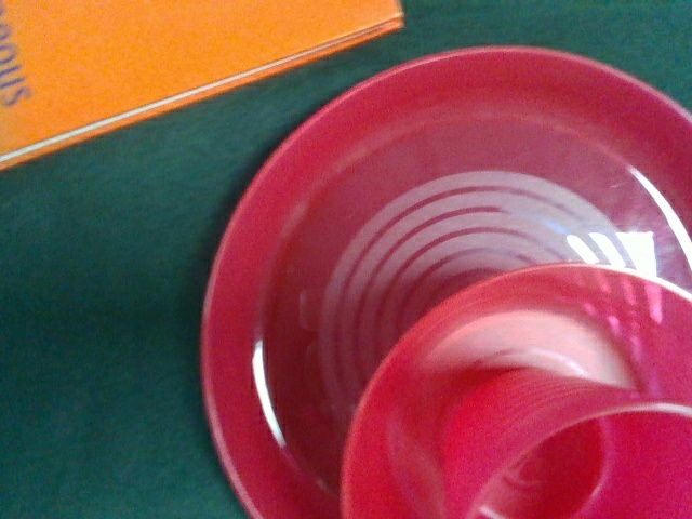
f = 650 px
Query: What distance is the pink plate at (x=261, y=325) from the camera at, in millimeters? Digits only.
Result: 221
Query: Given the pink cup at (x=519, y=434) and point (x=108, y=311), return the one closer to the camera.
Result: pink cup at (x=519, y=434)
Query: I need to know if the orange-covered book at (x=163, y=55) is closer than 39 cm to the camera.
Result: Yes.
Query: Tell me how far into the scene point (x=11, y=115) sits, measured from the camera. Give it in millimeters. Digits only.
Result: 214
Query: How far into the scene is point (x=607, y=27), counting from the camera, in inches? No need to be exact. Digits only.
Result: 9
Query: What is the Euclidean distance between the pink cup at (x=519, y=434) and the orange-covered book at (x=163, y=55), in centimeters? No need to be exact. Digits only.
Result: 16
